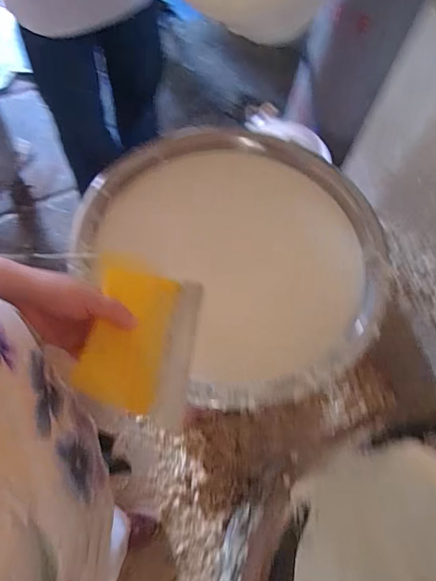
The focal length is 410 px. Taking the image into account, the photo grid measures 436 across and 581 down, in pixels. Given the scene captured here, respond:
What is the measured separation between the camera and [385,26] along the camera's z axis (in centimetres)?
107.4

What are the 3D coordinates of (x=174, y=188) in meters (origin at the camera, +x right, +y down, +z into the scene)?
(-0.094, -0.219, 0.880)

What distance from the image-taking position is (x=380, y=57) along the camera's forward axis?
1160mm

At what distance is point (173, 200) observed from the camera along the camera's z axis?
0.876 m

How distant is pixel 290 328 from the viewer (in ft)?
2.594

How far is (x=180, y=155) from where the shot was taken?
0.892 meters

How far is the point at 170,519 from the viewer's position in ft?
3.811

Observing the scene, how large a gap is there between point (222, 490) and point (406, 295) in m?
0.735

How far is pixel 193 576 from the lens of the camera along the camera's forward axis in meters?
1.123

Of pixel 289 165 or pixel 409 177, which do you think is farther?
pixel 409 177

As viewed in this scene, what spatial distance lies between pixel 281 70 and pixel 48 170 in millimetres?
1067

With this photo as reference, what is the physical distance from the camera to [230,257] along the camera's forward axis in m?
0.861

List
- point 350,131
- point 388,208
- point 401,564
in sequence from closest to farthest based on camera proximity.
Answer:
point 401,564 < point 388,208 < point 350,131

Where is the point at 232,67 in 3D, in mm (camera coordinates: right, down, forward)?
(69, -1049, 1918)

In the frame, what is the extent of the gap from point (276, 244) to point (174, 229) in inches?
8.52

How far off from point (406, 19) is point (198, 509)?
1403 mm

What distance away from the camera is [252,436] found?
48.70 inches

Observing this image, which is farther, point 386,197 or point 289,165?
point 386,197

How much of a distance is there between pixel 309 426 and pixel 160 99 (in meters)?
1.649

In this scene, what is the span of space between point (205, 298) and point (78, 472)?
537 mm

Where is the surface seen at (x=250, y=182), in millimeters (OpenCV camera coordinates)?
(70, -233, 885)

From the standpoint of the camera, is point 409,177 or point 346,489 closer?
point 346,489

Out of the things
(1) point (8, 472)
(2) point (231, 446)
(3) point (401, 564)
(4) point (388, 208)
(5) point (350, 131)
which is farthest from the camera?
(5) point (350, 131)
